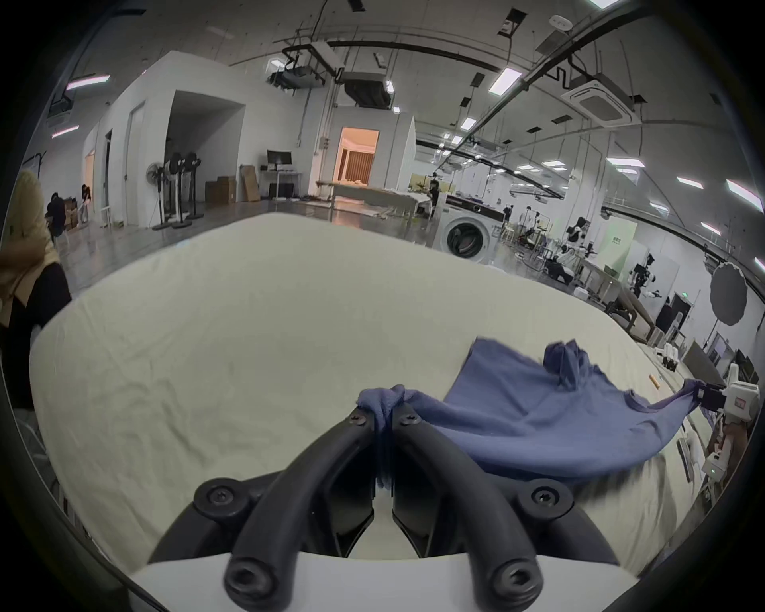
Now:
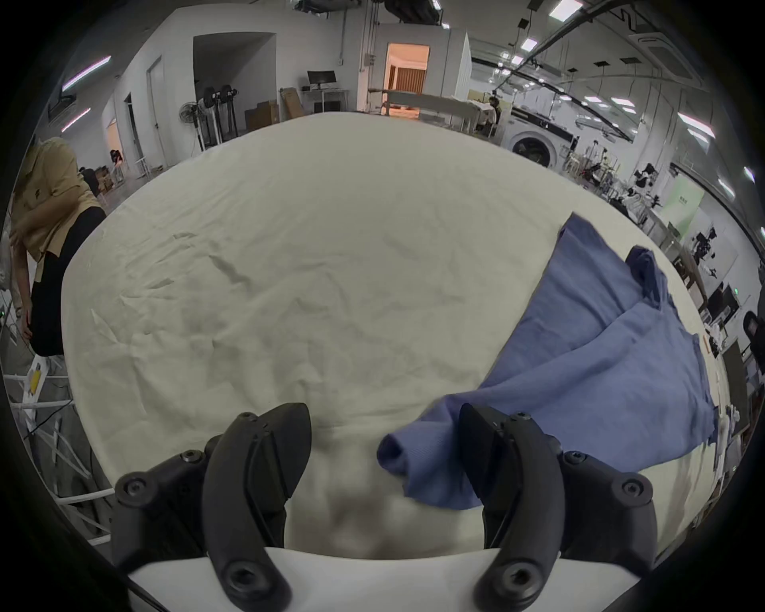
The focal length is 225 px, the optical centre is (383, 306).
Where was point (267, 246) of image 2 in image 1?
[210, 418]
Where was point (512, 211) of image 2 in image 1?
[421, 351]
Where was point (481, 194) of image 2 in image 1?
[394, 337]
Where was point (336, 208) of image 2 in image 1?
[262, 377]
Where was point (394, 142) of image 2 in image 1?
[324, 269]
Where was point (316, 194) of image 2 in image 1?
[245, 356]
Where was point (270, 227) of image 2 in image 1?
[210, 396]
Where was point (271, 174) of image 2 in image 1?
[209, 319]
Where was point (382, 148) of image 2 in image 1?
[310, 281]
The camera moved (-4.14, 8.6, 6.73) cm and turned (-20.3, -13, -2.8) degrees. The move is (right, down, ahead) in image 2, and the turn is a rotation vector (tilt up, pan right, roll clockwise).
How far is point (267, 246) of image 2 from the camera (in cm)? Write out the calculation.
In image 1: (210, 418)
Lens distortion: too large to triangulate
Depth by eye ≈ 16.8 cm
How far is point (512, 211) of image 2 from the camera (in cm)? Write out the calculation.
In image 1: (421, 351)
Lens distortion: too large to triangulate
Depth by eye ≈ 26.3 cm
